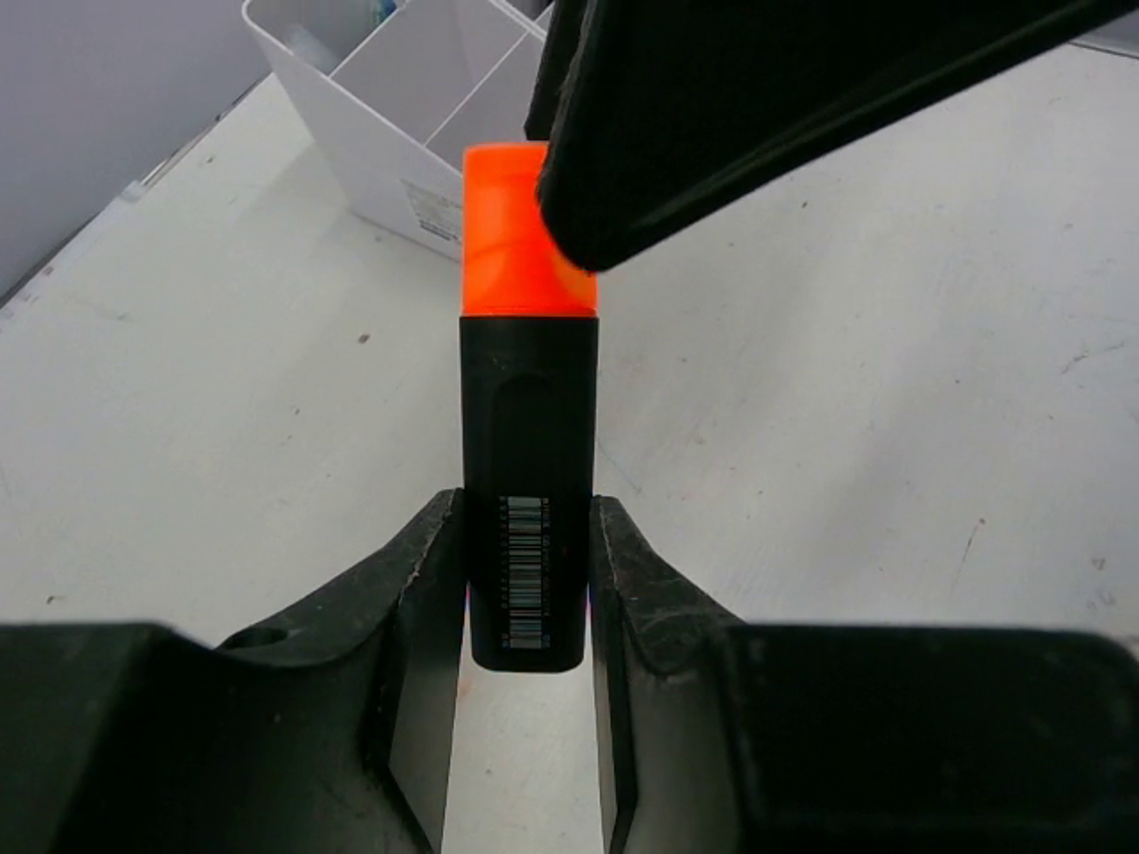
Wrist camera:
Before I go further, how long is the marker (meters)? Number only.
0.104
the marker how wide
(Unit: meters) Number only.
0.026
